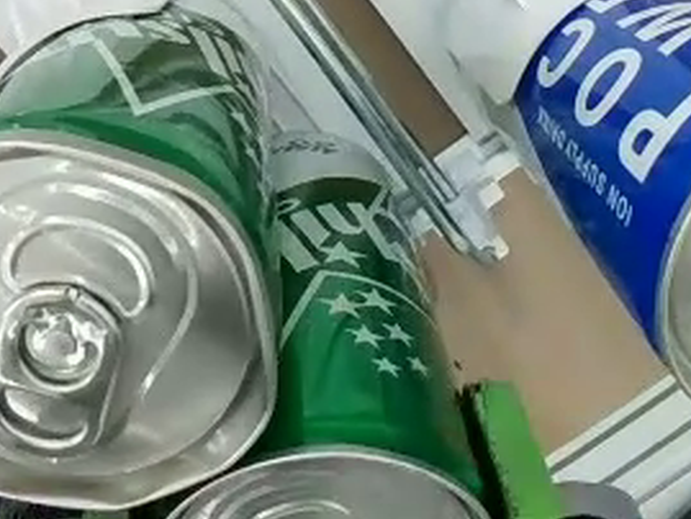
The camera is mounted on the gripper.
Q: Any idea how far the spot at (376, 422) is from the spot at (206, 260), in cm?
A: 3.2 cm
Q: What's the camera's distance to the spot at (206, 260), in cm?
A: 10.5 cm
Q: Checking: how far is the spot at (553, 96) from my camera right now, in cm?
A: 15.5 cm
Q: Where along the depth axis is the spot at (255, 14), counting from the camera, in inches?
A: 8.7 in
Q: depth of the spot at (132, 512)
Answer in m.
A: 0.121 m
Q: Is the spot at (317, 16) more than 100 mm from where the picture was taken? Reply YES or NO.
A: YES
